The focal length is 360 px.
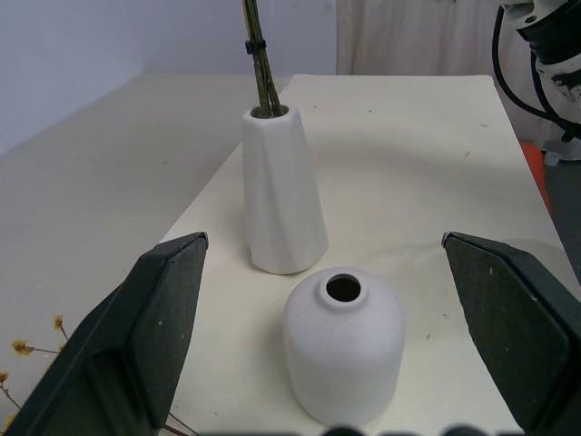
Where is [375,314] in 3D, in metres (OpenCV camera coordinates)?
(0.044, 0.050, 0.187)

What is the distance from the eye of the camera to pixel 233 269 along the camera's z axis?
32.7 cm

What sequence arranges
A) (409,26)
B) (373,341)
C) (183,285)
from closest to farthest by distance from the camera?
(183,285), (373,341), (409,26)

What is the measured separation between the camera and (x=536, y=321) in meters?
0.066

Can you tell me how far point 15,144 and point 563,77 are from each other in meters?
0.791

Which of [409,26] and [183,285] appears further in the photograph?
[409,26]

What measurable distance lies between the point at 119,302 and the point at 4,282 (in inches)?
14.99

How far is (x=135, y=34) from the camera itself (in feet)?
2.859

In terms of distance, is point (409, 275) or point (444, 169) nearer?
point (409, 275)

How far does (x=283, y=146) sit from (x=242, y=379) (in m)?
0.169

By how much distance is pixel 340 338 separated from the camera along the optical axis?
185mm

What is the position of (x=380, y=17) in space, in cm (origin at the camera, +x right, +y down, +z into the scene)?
(28.5, -63.9, 111.8)

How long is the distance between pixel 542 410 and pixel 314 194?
250 millimetres

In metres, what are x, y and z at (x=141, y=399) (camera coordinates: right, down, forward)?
(-0.027, 0.033, 0.064)

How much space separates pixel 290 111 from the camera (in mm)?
263

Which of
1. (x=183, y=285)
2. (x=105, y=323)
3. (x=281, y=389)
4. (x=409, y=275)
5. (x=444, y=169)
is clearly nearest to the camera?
(x=105, y=323)

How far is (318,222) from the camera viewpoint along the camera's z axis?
320 millimetres

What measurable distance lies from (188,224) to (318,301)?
238mm

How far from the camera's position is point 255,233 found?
0.310 meters

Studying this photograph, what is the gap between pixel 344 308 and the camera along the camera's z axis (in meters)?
0.184

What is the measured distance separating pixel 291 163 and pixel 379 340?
149mm

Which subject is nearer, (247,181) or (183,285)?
(183,285)

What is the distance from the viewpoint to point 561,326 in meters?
0.061
